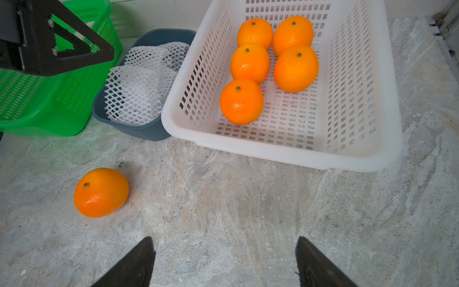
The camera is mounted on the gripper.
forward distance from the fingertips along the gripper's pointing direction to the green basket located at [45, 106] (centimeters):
22.6
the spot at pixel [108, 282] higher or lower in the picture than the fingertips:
lower
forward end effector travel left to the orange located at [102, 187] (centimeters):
13.9
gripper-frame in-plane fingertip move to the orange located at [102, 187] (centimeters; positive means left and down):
(18.9, 7.2)
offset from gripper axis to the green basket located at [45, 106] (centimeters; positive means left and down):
(31.8, -2.9)
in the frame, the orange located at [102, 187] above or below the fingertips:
above
